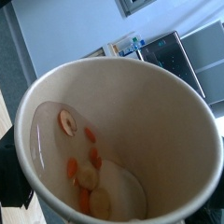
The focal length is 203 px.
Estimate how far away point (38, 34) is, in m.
1.66
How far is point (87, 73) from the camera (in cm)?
9.7
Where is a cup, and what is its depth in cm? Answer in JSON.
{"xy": [150, 112], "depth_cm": 10.2}
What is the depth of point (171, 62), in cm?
167.1
